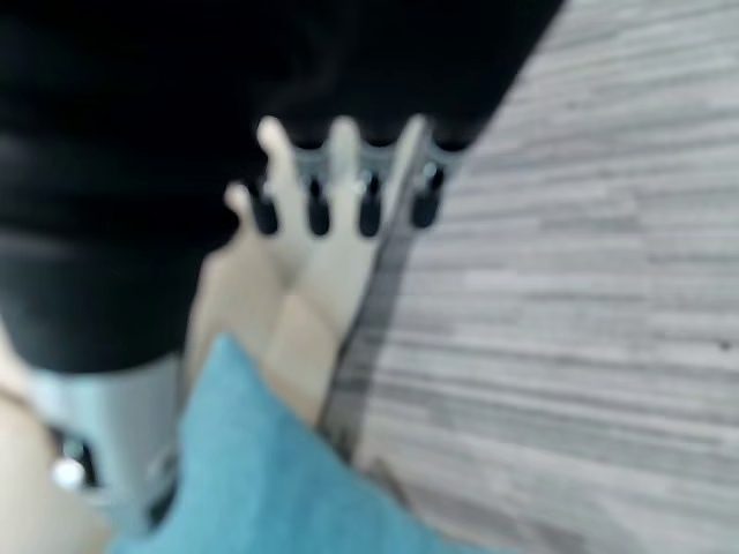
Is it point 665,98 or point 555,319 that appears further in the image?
point 665,98

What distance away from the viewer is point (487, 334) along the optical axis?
23.09 inches

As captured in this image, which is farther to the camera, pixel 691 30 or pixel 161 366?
pixel 691 30

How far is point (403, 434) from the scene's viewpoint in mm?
567

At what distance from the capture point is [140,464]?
0.09 metres

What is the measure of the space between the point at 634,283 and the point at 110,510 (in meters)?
0.65

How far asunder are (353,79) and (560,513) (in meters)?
0.53

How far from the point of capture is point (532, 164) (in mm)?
759

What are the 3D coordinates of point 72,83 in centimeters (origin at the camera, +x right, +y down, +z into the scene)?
(-3.4, -2.6, 4.4)

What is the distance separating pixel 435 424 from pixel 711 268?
1.431 feet

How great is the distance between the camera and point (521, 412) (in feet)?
1.66

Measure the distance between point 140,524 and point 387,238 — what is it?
0.76 metres

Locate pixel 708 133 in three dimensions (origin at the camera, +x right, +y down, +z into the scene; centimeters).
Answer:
(61.3, -27.8, 61.8)

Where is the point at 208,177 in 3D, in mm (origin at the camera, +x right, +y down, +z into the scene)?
(-24, -20, 62)

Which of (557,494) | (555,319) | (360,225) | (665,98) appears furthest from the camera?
(665,98)

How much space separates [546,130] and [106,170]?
939mm

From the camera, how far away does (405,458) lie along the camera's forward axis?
0.55 metres

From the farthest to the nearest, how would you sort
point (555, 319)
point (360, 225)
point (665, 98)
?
point (665, 98) > point (555, 319) > point (360, 225)

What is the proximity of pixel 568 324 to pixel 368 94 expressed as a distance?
0.57 metres

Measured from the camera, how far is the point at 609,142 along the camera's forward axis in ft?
2.31

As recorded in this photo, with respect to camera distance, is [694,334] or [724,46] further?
[724,46]

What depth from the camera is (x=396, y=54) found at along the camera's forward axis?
6.2 centimetres

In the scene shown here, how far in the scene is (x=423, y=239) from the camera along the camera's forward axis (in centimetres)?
76.9
